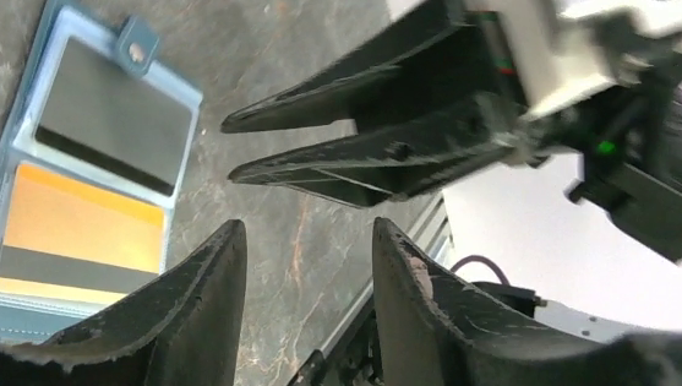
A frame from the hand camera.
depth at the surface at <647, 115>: 0.275 meters.
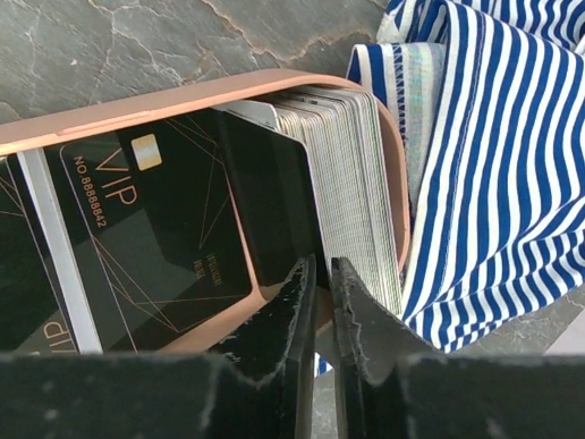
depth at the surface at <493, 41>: 0.188 meters.
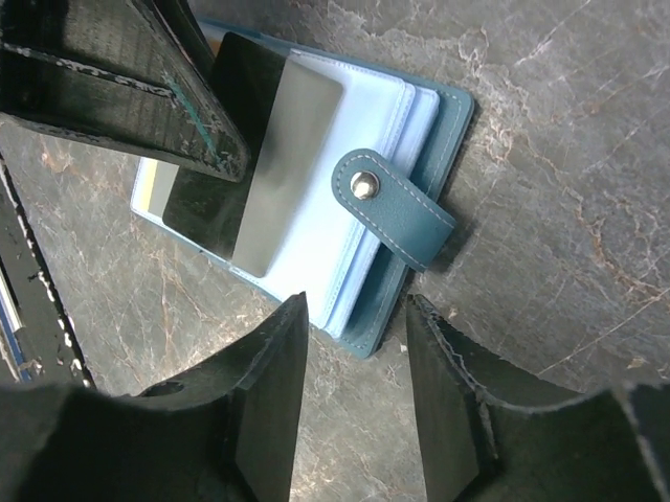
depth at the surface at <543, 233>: 0.142 meters.
